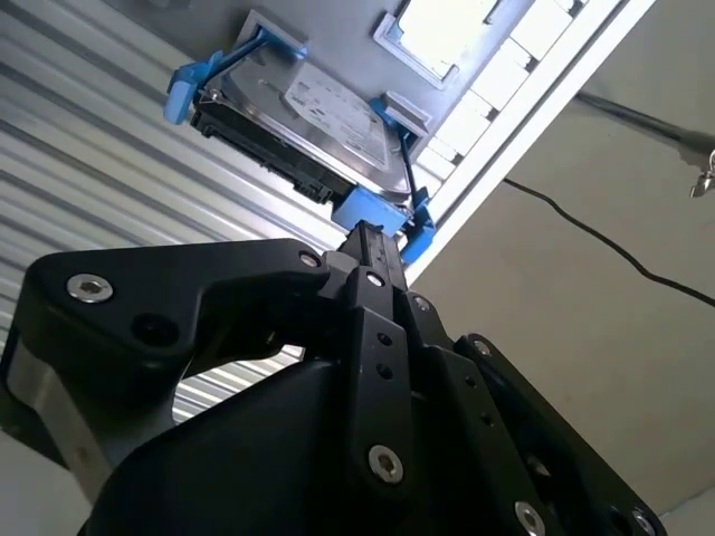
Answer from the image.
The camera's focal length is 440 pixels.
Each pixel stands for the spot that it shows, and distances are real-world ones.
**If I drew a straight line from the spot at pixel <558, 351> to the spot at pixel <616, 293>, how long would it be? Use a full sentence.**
The real-world distance between the spot at pixel <558, 351> and the spot at pixel <616, 293> is approximately 0.28 m.

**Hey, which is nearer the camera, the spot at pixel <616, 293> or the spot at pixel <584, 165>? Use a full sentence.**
The nearer to the camera, of the spot at pixel <616, 293> and the spot at pixel <584, 165>, is the spot at pixel <584, 165>.

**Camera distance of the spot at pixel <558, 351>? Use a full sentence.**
The spot at pixel <558, 351> appears at a camera distance of 1.53 m.

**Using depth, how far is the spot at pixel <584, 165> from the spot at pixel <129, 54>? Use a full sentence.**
A straight line from the spot at pixel <584, 165> to the spot at pixel <129, 54> would be 1.17 m long.

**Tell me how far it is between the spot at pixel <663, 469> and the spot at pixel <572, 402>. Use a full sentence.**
Going straight from the spot at pixel <663, 469> to the spot at pixel <572, 402> covers 0.68 m.

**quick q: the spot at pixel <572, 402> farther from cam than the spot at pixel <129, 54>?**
yep

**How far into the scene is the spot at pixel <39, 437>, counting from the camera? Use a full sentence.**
The distance between the lens and the spot at pixel <39, 437> is 0.07 m.

